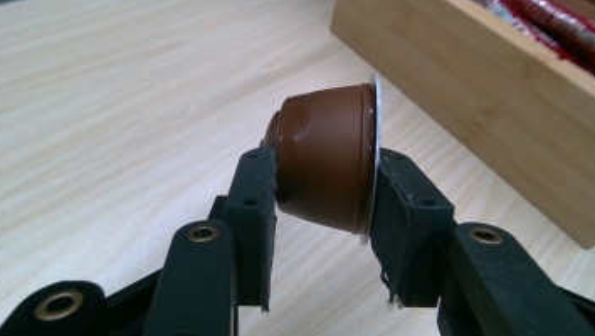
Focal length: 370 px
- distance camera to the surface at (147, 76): 24.9 centimeters
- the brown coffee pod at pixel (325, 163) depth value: 10.2 centimeters
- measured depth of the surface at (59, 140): 21.2 centimeters
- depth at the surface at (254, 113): 24.1 centimeters
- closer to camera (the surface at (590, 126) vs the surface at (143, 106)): The surface at (590, 126)
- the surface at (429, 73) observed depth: 24.0 centimeters
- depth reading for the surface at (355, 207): 10.3 centimeters
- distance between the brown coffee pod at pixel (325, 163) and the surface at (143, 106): 17.4 centimeters
